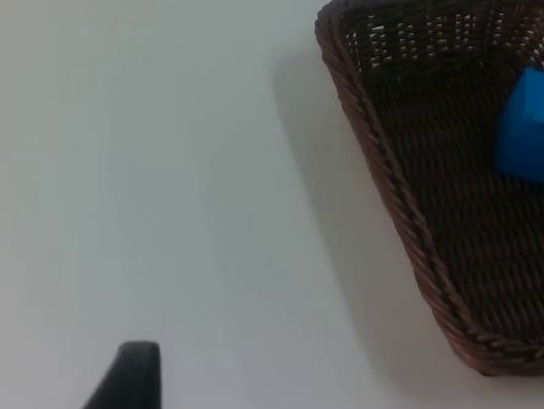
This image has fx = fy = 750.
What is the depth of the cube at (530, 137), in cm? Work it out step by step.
Real size ≈ 7.2 cm
Opposite edges: (530, 67), (530, 181)
Apparent size = 181 − 67 = 114 px
Depth = focal length × real size ÷ apparent size = 750 × 7.2 ÷ 114 = 47.4 cm
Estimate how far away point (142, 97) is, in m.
0.57
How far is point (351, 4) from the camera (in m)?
0.53
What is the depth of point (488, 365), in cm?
36.4
